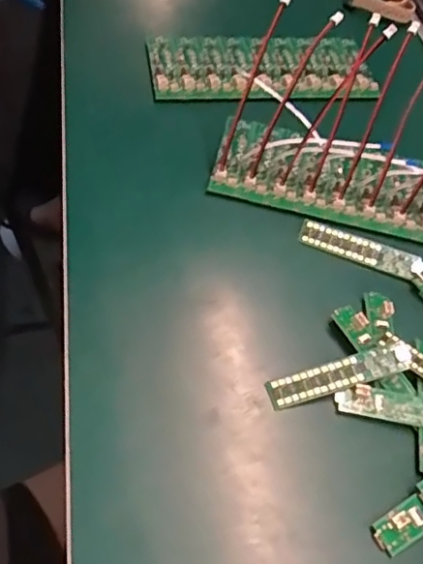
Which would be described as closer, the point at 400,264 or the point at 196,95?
the point at 400,264

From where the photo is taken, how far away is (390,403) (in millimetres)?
353

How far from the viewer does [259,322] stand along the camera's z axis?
0.602 m

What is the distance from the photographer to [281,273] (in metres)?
0.589

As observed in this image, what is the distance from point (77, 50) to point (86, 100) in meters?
0.048

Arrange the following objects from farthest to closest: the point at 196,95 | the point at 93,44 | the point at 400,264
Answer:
the point at 93,44 > the point at 196,95 > the point at 400,264

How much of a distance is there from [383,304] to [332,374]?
0.065 metres

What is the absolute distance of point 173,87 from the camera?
483 mm

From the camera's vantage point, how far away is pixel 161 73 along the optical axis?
49.2 centimetres

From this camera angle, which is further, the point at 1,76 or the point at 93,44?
the point at 1,76

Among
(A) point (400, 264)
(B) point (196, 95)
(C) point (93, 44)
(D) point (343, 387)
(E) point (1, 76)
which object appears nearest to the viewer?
(D) point (343, 387)

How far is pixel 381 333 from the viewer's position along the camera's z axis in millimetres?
381

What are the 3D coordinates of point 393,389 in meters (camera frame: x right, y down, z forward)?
(0.108, 0.063, 0.359)

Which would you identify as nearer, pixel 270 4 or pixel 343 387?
pixel 343 387

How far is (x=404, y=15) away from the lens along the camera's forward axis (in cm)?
58.3

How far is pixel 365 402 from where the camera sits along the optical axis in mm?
353

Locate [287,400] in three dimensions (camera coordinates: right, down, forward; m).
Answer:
(0.045, 0.069, 0.353)

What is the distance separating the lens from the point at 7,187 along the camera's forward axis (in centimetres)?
73.8

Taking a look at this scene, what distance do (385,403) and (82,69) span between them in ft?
1.374

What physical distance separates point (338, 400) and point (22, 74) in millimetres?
518

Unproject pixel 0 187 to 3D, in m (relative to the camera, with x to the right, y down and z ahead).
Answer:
(-0.264, -0.119, 0.734)

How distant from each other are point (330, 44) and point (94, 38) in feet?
0.752

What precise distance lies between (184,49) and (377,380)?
0.330 meters
